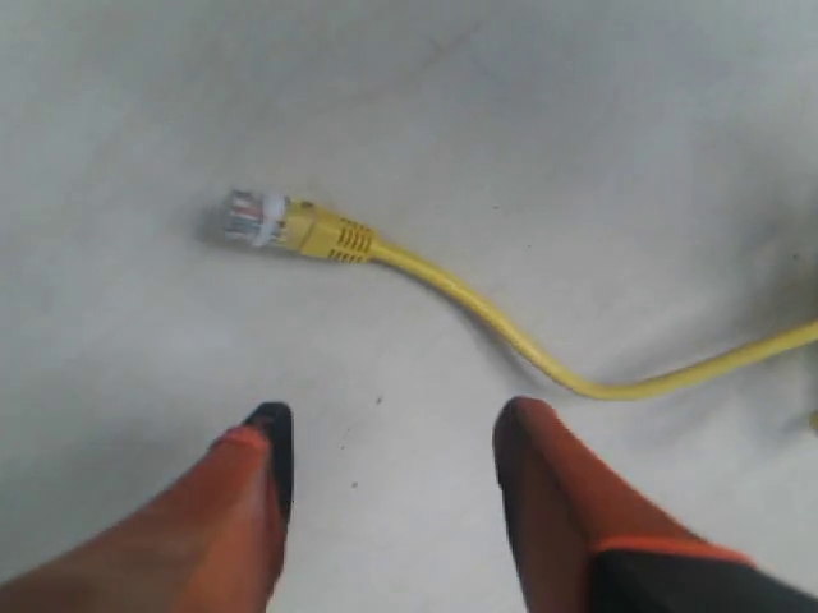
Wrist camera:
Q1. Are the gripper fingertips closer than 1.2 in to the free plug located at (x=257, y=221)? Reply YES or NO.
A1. NO

